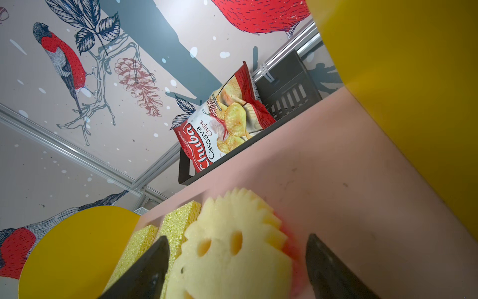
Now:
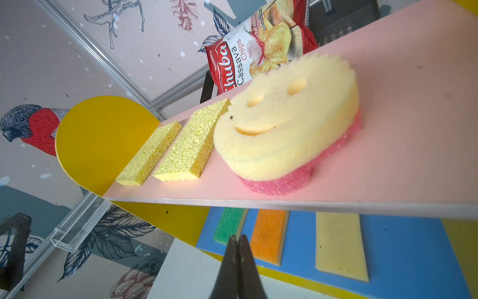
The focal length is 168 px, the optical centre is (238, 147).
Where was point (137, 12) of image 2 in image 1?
[107, 111]
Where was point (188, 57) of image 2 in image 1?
[161, 136]
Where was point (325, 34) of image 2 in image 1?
[276, 98]
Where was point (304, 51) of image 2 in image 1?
[260, 123]
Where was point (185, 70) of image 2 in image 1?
[161, 147]
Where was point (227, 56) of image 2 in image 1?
[195, 135]
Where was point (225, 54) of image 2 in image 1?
[192, 134]
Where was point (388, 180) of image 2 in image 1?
out of view
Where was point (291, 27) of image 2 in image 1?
[243, 105]
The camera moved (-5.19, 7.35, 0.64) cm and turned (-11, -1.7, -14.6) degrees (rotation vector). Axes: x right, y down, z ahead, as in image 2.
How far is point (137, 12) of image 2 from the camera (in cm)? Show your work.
Match in image 1: (107, 111)
Lens distortion: small, but non-square pixels can throw off triangulation
Depth ≈ 51.7 cm
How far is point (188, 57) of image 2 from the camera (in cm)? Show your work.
Match in image 1: (161, 136)
Lens distortion: small, but non-square pixels can throw off triangulation
Depth ≈ 57.3 cm
